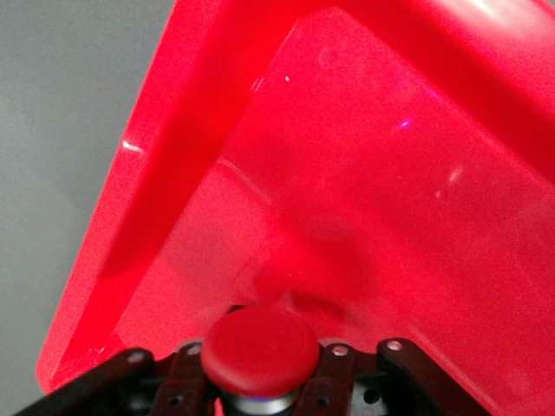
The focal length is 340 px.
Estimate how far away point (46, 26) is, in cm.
15.4
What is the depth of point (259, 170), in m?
0.140
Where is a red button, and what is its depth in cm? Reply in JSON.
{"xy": [260, 349], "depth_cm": 10.3}
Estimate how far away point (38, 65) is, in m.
0.165
